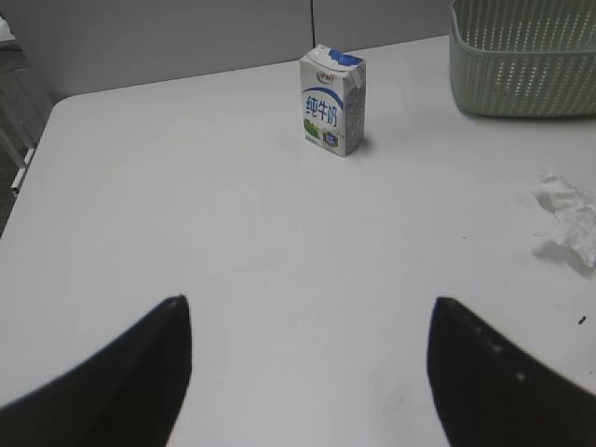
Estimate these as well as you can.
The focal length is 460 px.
Between the surface at (568, 302) and the surface at (129, 130), which is further from where the shot was taken?
(A) the surface at (568, 302)
(B) the surface at (129, 130)
=> B
Estimate depth: the surface at (206, 321).
(A) 382 millimetres
(B) 711 millimetres
=> A
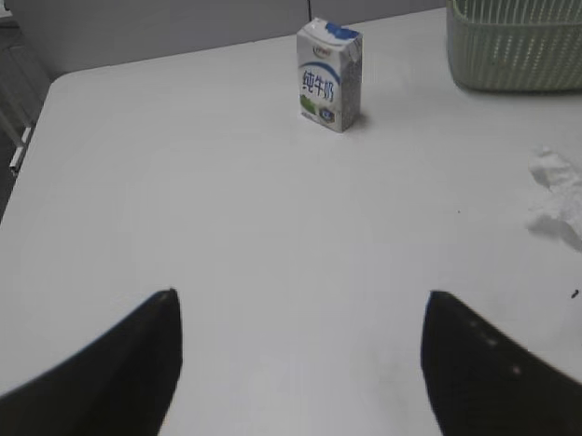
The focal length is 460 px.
Between the surface at (122, 214) and the surface at (143, 110), which is further from where the shot was taken?
(A) the surface at (143, 110)
(B) the surface at (122, 214)
=> A
Estimate depth: the surface at (171, 7).
(A) 612 millimetres
(B) 883 millimetres
=> A
